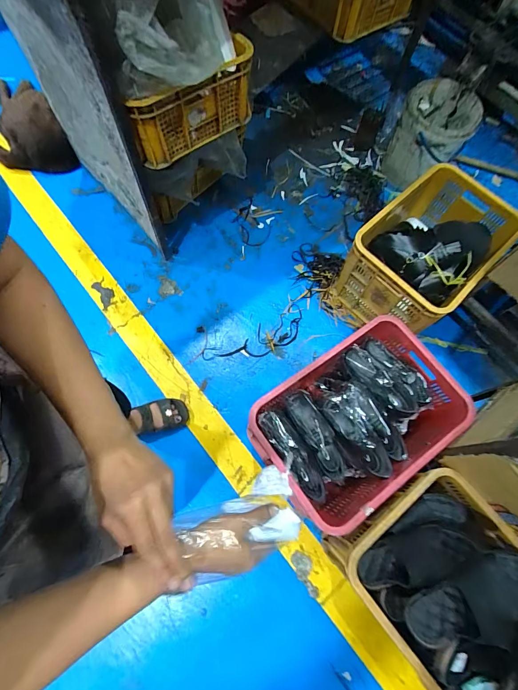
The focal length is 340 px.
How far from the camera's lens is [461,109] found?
1439mm

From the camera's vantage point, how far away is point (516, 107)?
1.716 m

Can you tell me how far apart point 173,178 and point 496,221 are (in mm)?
1138

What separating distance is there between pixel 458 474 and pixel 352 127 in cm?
158.6

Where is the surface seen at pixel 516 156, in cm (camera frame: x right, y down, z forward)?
(129.4, -95.0, 170.1)

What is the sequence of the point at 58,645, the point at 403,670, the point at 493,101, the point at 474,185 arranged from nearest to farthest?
1. the point at 58,645
2. the point at 403,670
3. the point at 474,185
4. the point at 493,101

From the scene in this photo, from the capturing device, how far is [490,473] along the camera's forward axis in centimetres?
72.6

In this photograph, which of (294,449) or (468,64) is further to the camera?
(468,64)

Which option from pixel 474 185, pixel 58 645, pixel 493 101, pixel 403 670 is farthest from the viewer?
pixel 493 101

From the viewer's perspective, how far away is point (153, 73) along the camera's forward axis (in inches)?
27.80

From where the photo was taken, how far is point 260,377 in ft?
3.929

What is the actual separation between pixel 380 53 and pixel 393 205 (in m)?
1.496

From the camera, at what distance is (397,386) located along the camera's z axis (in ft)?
3.141

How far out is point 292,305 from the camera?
1.312 meters

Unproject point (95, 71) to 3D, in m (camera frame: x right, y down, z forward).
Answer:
(-0.329, -0.551, 0.682)

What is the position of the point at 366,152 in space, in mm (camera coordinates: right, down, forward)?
(517, -922, 1623)

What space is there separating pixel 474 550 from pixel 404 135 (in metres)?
1.477

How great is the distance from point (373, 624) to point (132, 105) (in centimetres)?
147.9

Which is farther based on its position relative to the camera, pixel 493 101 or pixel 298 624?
pixel 493 101

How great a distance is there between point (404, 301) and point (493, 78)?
1487mm

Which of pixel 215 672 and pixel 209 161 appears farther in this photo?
pixel 209 161

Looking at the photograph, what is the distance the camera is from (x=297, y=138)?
1.710 metres

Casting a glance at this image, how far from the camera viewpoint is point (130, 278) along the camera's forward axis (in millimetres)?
1306
